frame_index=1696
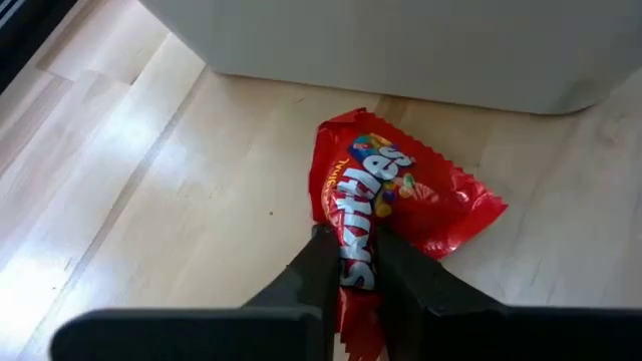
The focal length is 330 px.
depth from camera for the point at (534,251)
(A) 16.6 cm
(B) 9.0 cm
B
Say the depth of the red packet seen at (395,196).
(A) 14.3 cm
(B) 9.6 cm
B
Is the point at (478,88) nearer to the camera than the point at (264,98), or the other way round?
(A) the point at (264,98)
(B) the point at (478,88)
B
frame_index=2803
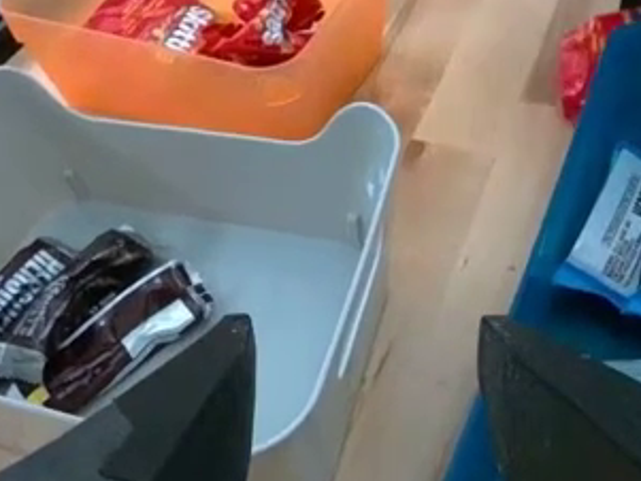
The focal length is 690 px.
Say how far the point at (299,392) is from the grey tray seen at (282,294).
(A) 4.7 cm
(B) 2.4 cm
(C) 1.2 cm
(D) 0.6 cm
A
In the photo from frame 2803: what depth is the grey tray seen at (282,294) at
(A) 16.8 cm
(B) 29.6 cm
B
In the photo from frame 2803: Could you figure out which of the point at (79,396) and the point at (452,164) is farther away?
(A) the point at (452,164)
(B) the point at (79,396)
A
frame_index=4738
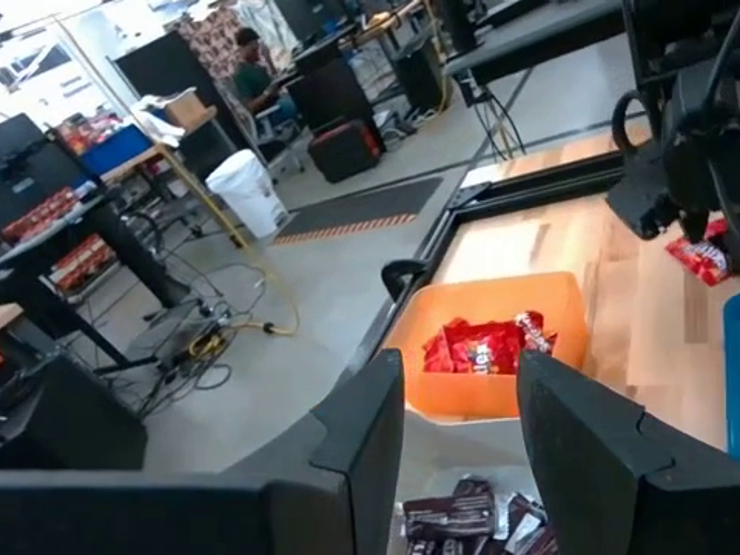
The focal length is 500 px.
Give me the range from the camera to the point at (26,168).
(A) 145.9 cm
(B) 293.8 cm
B
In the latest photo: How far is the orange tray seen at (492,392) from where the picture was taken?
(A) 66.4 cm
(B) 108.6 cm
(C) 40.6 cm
C
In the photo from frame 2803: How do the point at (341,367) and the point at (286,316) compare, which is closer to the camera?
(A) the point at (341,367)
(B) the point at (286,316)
A
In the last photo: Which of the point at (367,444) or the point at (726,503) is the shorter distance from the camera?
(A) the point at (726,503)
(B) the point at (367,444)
A
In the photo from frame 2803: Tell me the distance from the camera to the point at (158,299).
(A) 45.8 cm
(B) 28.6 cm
B
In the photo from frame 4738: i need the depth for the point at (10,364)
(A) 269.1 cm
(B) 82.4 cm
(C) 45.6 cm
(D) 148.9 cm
A
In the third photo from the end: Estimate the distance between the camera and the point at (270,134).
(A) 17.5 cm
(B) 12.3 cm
B
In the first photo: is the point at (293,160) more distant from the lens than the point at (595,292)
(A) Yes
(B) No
A
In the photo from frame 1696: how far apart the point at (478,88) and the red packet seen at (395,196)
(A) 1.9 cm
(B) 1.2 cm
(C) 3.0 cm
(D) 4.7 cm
D
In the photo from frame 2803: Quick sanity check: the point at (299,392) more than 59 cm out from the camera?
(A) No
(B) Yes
A
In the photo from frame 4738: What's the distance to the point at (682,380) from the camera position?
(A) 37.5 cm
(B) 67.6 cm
A
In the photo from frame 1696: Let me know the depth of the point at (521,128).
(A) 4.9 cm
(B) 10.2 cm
B
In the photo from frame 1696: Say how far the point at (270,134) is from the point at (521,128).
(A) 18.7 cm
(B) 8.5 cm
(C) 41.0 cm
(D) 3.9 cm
B
